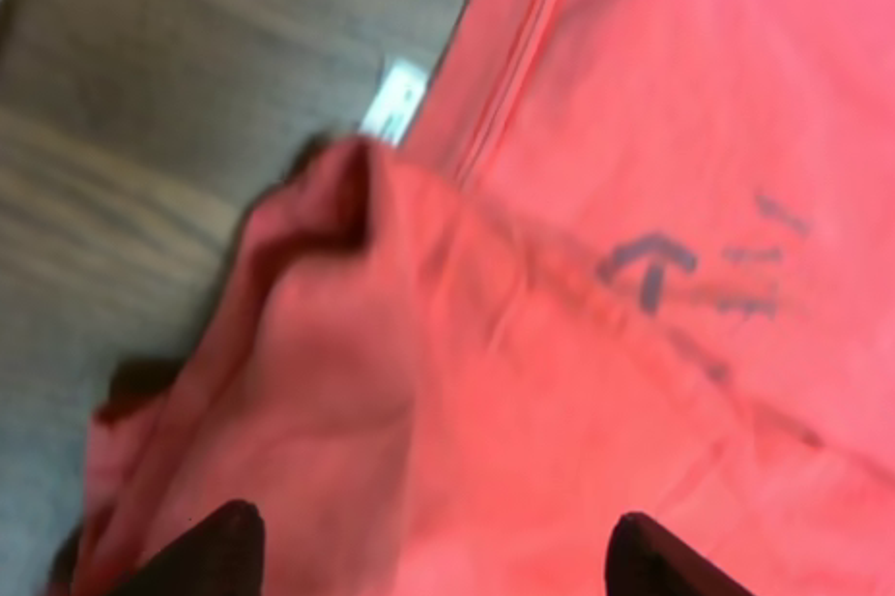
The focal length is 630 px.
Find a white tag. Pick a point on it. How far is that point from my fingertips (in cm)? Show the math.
Where the fingertips would meet: pixel (435, 535), depth ≈ 9.5 cm
White tag: pixel (397, 97), depth ≈ 16.1 cm
Forward = object depth − fingertip depth = 16.1 − 9.5 = 6.6 cm
Right of the fingertips ≈ -1.0 cm
Down from the fingertips ≈ -8.9 cm
Distance = √(forward² + right² + down²) = √(6.6² + (-1.0)² + (-8.9)²) = 11.1 cm
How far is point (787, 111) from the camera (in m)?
0.196
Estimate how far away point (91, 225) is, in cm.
14.7
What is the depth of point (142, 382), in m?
0.158
